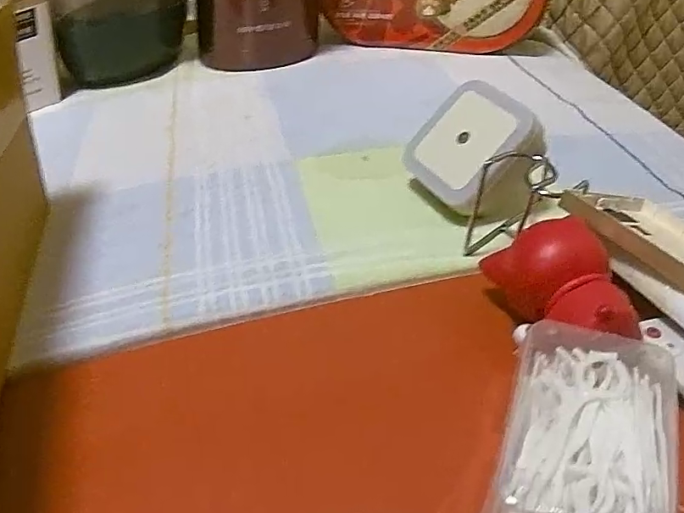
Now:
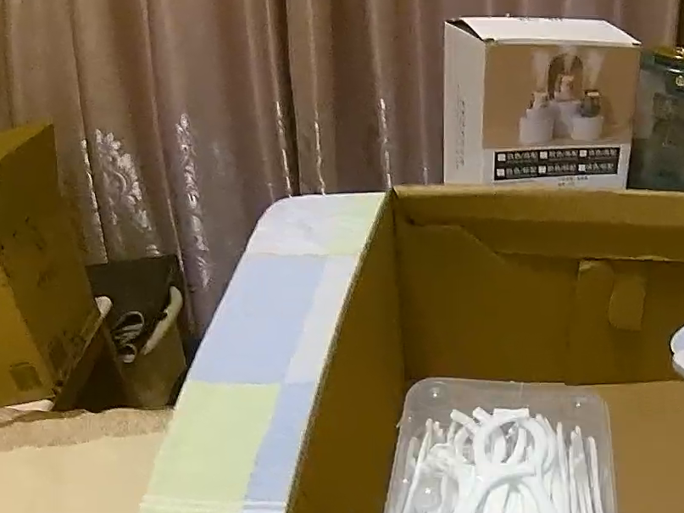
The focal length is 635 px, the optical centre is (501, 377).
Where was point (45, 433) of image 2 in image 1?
out of view
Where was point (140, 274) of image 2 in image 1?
out of view
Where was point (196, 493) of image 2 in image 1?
out of view
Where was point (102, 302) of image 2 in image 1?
out of view
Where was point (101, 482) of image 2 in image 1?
out of view
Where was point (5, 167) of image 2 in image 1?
out of view
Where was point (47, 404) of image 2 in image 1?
out of view
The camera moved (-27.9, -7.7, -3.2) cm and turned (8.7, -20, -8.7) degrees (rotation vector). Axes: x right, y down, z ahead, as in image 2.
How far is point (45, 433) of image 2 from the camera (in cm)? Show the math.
Match in image 1: out of view, so can't triangulate
Estimated depth ≈ 70.6 cm
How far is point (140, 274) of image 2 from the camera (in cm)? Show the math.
Match in image 1: out of view, so can't triangulate
Estimated depth ≈ 136.2 cm
